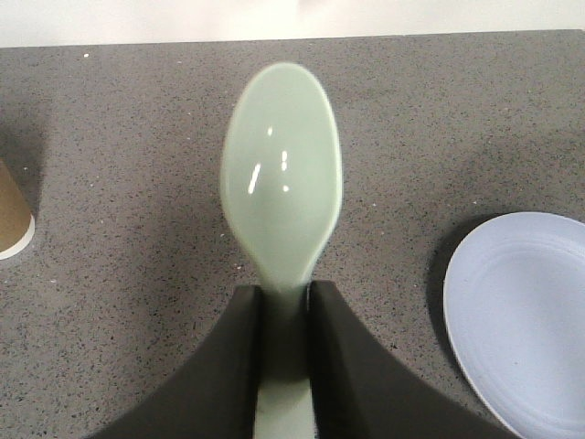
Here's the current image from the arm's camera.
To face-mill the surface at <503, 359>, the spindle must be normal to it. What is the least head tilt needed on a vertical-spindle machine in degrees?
2
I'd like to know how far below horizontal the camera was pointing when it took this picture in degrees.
61
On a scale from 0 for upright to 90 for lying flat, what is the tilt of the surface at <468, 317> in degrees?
66
